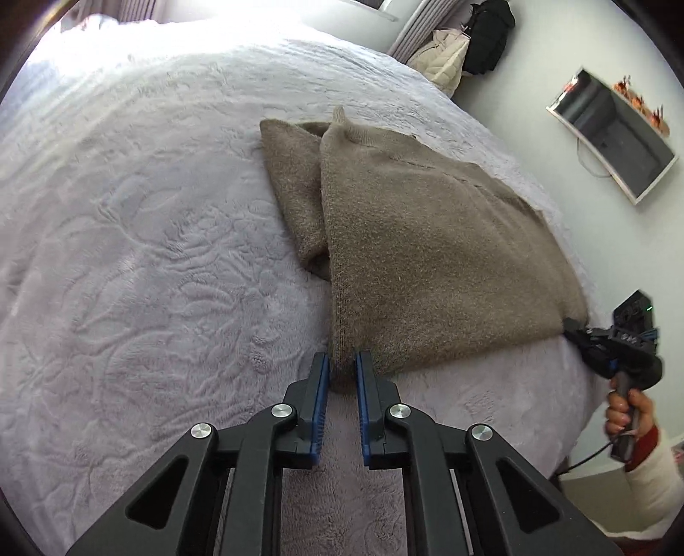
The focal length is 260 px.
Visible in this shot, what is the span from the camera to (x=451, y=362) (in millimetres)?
158

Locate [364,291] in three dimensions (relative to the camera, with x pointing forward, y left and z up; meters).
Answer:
(0.138, -0.010, 0.001)

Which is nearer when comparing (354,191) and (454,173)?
(354,191)

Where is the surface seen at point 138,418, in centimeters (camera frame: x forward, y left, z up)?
(8.0, 8.9, -5.4)

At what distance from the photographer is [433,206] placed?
0.210 m

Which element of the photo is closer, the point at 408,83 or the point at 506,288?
the point at 506,288

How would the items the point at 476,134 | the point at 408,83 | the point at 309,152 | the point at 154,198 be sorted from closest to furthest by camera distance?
the point at 154,198
the point at 309,152
the point at 476,134
the point at 408,83

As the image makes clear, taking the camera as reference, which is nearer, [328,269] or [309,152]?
[328,269]

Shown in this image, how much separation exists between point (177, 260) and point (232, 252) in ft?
0.109

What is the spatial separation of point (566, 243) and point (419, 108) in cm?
41.7

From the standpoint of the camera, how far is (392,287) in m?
0.149

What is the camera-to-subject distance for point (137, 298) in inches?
4.20

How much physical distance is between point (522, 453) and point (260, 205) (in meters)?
0.272

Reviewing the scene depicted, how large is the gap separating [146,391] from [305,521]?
0.091 meters

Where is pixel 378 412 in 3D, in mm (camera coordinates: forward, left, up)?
(79, -11, -38)

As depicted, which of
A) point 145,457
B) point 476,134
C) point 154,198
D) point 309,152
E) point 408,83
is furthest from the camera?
point 408,83

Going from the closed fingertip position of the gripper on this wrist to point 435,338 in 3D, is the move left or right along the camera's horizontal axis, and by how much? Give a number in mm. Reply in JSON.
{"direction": "right", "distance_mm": 53}

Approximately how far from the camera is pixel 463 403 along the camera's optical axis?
14.6cm

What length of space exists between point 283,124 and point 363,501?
0.956 feet

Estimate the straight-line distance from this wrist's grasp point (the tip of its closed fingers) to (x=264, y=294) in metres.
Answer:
0.055

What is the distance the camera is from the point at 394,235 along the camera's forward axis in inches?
6.48

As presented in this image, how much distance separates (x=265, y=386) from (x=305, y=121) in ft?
0.916

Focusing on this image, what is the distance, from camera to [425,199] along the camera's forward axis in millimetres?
211

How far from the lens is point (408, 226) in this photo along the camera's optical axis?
0.175 meters

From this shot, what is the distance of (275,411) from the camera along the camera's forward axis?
0.249 feet

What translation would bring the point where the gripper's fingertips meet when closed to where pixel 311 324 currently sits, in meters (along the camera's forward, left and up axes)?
(0.009, 0.017, 0.018)

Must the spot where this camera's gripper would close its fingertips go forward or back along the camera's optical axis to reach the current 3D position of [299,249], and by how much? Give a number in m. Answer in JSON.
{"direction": "forward", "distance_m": 0.028}
